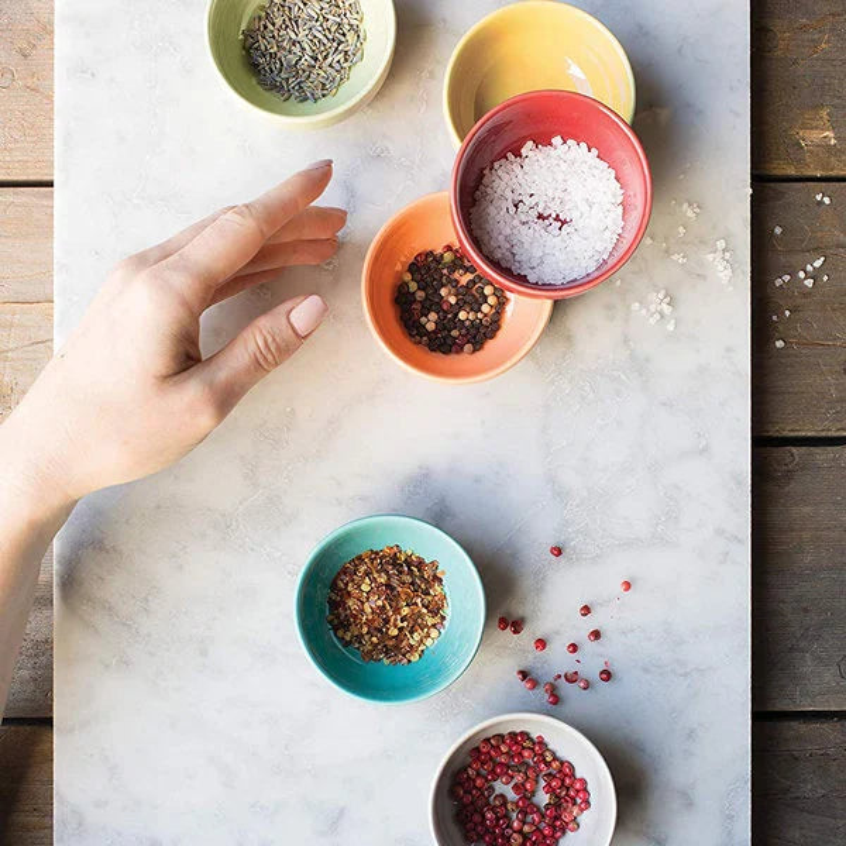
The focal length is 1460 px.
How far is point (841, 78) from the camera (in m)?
0.743
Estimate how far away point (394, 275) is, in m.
0.694
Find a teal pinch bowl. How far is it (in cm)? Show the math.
Location: (434, 656)
Edges: (308, 560), (471, 660)
Apparent size = √((471 - 308)² + (660 - 560)²) = 191 px
Actual size ≈ 9.0 cm
Distance from the camera = focal length · actual size / apparent size = 1460 · 9.0 / 191 = 68.8 cm
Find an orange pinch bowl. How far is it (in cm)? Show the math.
Location: (385, 310)
Edges: (377, 234), (504, 371)
Apparent size = √((504 - 377)² + (371 - 234)²) = 187 px
Actual size ≈ 8.8 cm
Distance from the camera = focal length · actual size / apparent size = 1460 · 8.8 / 187 = 68.7 cm
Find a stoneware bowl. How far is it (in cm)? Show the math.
Location: (543, 130)
Edges: (457, 155), (650, 195)
Apparent size = √((650 - 457)² + (195 - 155)²) = 197 px
Actual size ≈ 8.8 cm
Distance from the camera = focal length · actual size / apparent size = 1460 · 8.8 / 197 = 65.2 cm
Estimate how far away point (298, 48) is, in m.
0.685
